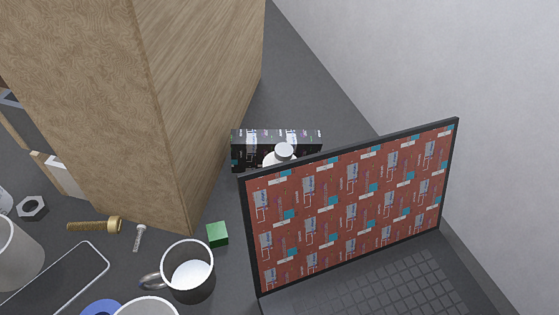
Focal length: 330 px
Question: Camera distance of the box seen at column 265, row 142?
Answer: About 23.6 inches.

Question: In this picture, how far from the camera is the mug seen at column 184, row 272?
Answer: I'd say 20.9 inches.

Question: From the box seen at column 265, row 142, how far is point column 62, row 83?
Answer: Approximately 13.1 inches.

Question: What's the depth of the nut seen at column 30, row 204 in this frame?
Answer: Maybe 22.5 inches.

